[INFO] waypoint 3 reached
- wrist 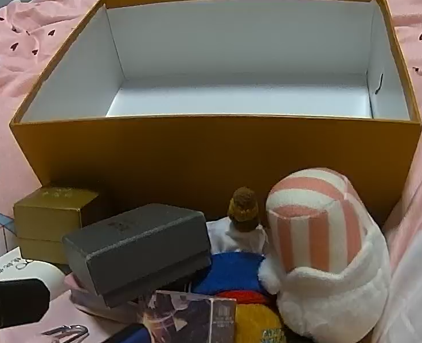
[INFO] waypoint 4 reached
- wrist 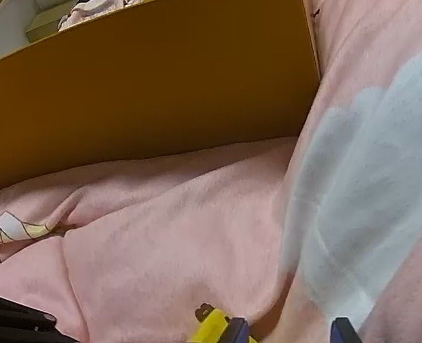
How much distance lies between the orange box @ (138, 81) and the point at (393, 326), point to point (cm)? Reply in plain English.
Roughly 19.9 cm in a straight line.
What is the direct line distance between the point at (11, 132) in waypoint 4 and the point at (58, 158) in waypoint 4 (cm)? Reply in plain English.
Roughly 4.4 cm.
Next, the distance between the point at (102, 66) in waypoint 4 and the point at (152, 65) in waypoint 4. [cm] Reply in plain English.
Close to 3.1 cm.
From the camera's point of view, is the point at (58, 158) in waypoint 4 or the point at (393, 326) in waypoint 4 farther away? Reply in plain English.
The farther one is the point at (58, 158) in waypoint 4.
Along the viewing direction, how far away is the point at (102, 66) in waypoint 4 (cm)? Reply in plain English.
It's about 24.8 cm away.
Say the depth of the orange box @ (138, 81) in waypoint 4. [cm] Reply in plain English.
Looks like 25.6 cm.
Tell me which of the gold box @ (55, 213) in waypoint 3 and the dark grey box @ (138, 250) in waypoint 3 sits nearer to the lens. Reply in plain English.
It looks like the dark grey box is nearer.
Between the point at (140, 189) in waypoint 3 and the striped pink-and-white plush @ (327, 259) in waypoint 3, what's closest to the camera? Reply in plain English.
The striped pink-and-white plush @ (327, 259) in waypoint 3, it seems.
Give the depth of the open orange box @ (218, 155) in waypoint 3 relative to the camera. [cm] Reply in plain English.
It's 30.5 cm away.
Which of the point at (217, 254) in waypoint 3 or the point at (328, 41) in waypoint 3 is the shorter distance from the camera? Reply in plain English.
The point at (217, 254) in waypoint 3 is nearer the lens.
